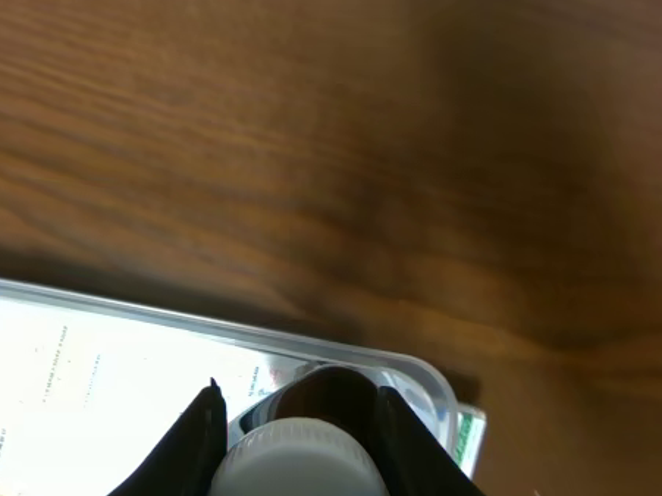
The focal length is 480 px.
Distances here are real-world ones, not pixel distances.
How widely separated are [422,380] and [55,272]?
0.622 ft

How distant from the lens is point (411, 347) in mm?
246

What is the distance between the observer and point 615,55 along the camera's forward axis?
0.901ft

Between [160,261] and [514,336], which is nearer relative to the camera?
[160,261]

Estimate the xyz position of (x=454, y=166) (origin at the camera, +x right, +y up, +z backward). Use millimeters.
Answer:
(65, 43, -256)

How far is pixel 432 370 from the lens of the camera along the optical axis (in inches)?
9.70

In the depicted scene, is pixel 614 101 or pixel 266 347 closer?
pixel 266 347

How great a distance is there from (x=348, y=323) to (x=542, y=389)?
0.109 m

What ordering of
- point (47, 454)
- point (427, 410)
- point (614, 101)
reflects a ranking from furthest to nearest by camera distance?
1. point (614, 101)
2. point (427, 410)
3. point (47, 454)

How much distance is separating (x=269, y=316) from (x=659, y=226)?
8.62 inches

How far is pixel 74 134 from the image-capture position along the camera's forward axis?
22.8 centimetres

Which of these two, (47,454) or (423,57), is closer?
(47,454)

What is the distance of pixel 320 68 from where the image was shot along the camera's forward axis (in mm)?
249

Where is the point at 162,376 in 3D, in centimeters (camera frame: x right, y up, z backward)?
(-7.7, -5.8, -21.1)

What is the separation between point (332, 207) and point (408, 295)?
6.0 cm

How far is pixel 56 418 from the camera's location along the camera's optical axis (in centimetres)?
20.3

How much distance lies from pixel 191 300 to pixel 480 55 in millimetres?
201

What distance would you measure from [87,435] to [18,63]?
0.182m

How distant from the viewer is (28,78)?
0.742ft

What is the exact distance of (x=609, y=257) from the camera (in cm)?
26.6

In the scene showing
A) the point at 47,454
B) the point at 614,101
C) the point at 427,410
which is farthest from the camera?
the point at 614,101

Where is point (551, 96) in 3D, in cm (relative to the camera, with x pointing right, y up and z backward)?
(12.0, 8.3, -26.7)

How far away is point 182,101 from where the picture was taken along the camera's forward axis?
9.33 inches
